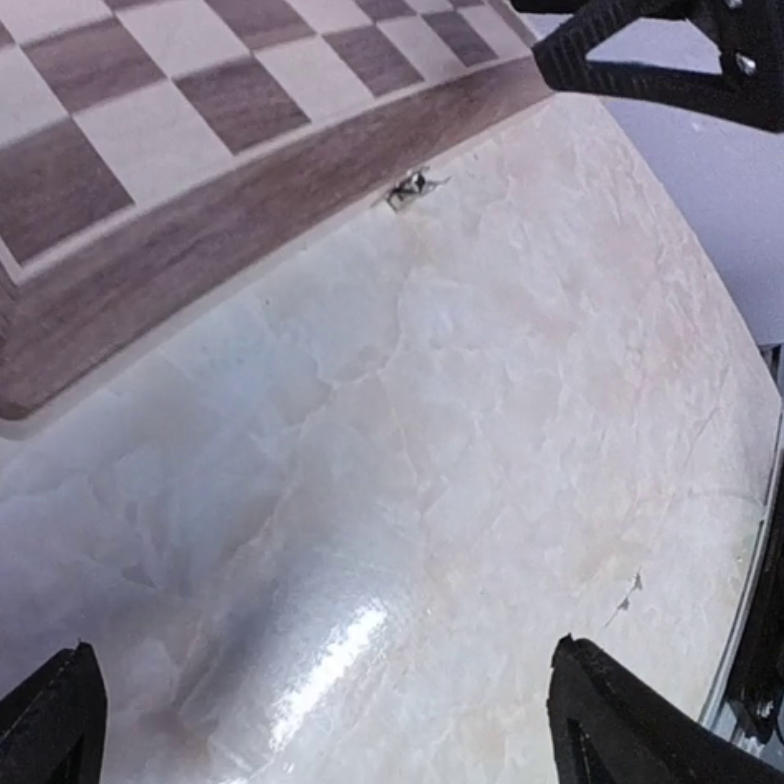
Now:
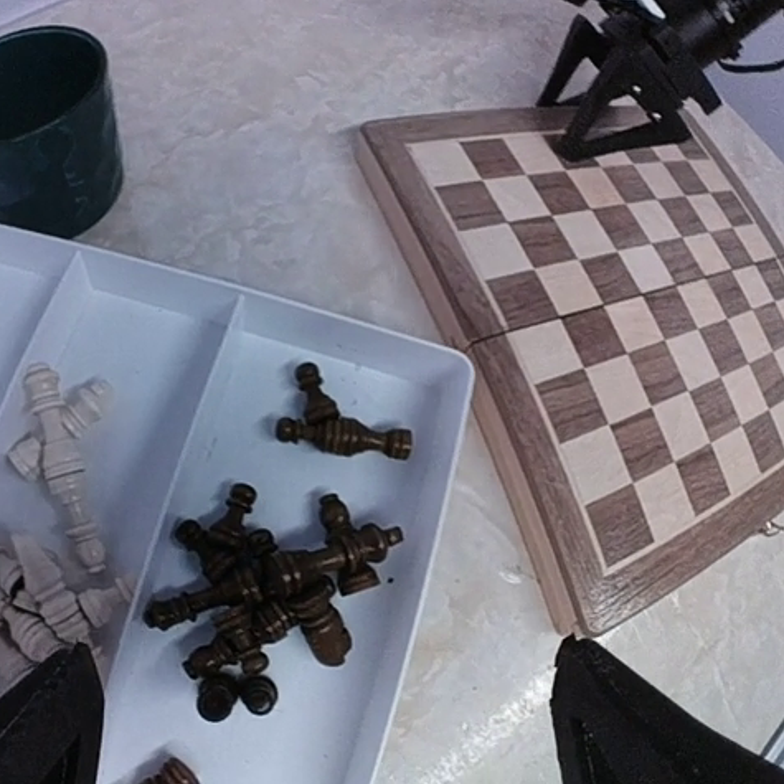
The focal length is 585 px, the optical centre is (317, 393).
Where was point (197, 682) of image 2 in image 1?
out of view
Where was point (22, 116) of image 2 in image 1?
out of view
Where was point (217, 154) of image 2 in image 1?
out of view
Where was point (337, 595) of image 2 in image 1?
out of view
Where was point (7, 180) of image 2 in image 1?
out of view
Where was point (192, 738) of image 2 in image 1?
out of view
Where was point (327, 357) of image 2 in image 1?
out of view
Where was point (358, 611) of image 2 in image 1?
out of view
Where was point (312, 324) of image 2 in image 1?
out of view
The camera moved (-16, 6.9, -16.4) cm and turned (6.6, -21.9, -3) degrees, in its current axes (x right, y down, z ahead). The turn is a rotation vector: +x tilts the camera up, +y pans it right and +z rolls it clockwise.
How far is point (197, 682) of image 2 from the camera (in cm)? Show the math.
Same point in image 1: out of view, so can't triangulate
Depth ≈ 21.6 cm
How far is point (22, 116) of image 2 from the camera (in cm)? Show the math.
Same point in image 1: out of view, so can't triangulate
Depth ≈ 26.5 cm
